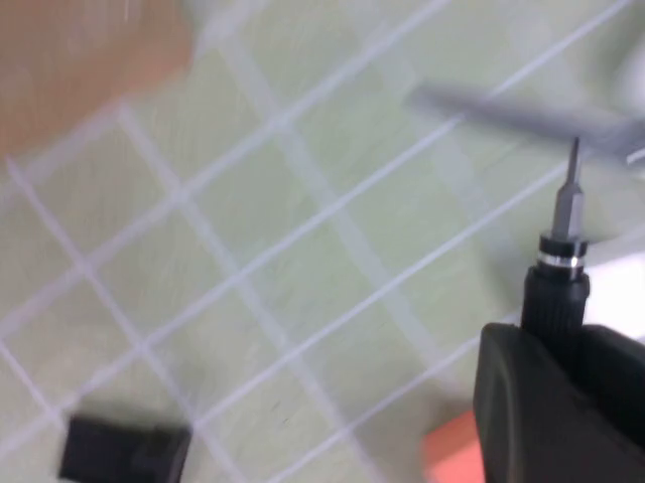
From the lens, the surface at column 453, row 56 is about 0.241 meters away.
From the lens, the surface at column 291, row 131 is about 0.248 meters away.
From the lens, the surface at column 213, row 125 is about 0.248 meters away.
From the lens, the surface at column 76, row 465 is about 0.264 meters away.
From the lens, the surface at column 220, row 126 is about 0.248 meters away.
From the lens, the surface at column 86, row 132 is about 0.250 meters away.
